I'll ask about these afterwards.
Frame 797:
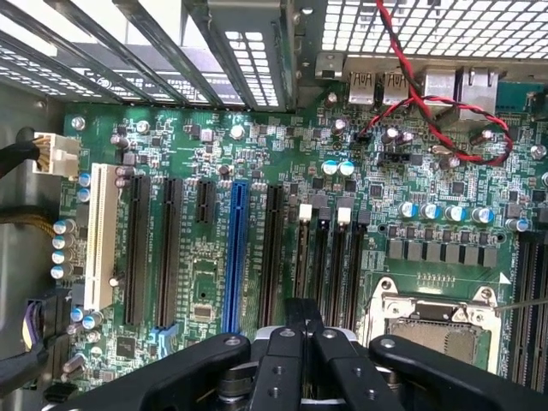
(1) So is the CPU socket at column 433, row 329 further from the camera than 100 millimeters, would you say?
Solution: Yes
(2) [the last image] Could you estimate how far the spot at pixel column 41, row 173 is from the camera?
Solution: The distance from the camera to the spot at pixel column 41, row 173 is 202 millimeters.
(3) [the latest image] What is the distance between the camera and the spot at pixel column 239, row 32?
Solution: The spot at pixel column 239, row 32 has a depth from the camera of 104 millimeters.
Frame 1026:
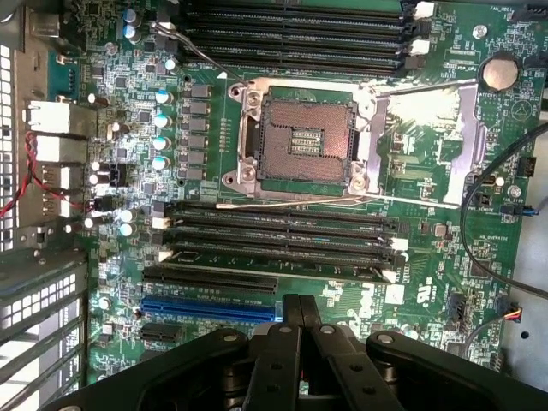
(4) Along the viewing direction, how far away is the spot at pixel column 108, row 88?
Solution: Measured from the camera, the spot at pixel column 108, row 88 is 218 millimeters away.
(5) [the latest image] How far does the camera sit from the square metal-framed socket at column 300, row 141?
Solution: The range from the camera to the square metal-framed socket at column 300, row 141 is 214 millimeters.
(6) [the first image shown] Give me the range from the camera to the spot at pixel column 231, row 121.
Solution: The estimated depth of the spot at pixel column 231, row 121 from the camera is 201 millimeters.
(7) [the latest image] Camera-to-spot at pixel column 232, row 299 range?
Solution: In camera coordinates, the spot at pixel column 232, row 299 has a depth of 231 millimeters.
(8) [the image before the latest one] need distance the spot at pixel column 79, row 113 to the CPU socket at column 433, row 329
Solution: The segment joining the spot at pixel column 79, row 113 and the CPU socket at column 433, row 329 has a length of 249 millimeters.
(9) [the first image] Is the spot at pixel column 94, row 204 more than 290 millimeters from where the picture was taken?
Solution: No
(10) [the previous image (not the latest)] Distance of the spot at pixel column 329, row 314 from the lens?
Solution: From where the picture was taken, the spot at pixel column 329, row 314 is about 195 millimeters away.
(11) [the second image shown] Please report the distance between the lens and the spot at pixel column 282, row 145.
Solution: The spot at pixel column 282, row 145 lies at roughly 214 millimeters from the camera.
